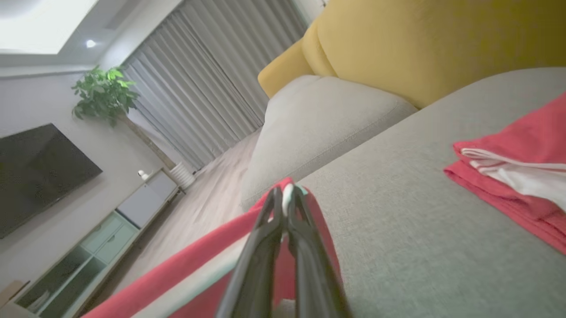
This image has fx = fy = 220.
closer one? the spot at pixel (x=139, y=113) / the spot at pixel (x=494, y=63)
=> The spot at pixel (x=494, y=63).
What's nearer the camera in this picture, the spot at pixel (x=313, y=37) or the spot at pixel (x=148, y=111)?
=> The spot at pixel (x=313, y=37).
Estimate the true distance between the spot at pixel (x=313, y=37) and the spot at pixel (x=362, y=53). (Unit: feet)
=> 2.9 feet.
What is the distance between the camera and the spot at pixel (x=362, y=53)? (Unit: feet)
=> 2.5 feet.
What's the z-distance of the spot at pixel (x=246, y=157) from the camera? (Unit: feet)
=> 8.5 feet.
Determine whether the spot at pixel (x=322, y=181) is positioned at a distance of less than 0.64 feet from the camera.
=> No.
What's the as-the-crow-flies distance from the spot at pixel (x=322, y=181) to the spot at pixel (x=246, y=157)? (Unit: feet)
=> 7.5 feet.
